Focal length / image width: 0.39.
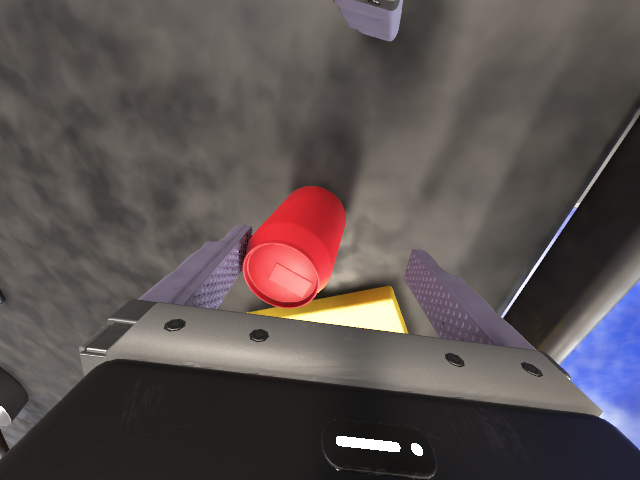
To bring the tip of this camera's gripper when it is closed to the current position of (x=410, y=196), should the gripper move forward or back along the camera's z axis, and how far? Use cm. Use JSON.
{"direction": "forward", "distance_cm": 2.9}

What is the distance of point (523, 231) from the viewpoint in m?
0.210

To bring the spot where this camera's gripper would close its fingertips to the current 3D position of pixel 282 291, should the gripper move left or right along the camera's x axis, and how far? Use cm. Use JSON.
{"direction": "left", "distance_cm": 3.0}

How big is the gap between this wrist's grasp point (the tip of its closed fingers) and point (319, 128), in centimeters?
9.8

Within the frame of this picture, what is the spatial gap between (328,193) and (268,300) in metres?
0.095

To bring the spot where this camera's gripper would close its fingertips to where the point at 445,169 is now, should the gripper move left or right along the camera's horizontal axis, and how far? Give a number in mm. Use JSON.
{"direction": "right", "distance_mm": 88}

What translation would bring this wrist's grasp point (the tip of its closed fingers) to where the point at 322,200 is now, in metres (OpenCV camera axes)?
(-0.005, -0.038, 0.008)

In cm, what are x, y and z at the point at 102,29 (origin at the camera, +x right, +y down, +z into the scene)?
(-16.7, -16.1, 20.3)

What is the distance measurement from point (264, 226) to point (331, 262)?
45mm

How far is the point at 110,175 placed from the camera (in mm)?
266

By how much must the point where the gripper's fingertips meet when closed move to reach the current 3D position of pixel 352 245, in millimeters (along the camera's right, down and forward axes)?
(23, -4, 62)

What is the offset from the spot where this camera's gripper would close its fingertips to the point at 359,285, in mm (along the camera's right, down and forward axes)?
(33, 37, 82)

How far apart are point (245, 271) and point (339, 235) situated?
7.0cm

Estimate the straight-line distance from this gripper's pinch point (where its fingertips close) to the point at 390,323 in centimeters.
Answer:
11.6

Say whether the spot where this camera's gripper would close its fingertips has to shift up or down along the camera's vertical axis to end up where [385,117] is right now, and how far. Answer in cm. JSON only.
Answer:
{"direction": "up", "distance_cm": 9.8}

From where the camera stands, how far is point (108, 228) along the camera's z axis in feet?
0.989

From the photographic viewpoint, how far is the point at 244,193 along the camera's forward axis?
24.4 cm

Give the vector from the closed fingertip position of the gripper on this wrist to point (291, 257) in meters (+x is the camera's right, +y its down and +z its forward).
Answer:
(-0.023, 0.000, -0.038)

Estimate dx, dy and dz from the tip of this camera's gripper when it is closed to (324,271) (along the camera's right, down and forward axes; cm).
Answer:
(-0.5, 0.9, -3.1)

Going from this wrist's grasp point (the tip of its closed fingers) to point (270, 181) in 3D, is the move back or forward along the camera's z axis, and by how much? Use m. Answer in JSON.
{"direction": "forward", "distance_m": 0.048}
